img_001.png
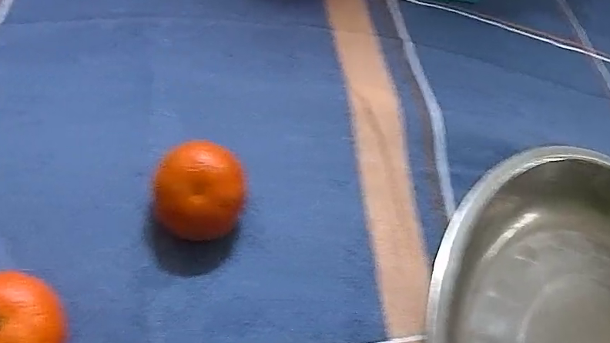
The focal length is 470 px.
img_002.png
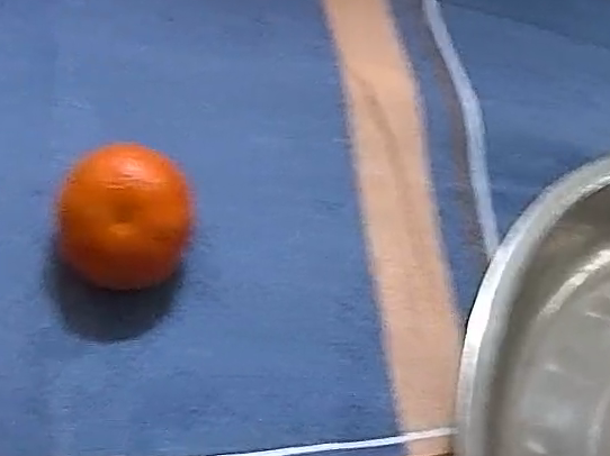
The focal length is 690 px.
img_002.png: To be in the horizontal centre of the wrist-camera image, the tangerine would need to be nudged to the right.
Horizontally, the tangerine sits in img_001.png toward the left.
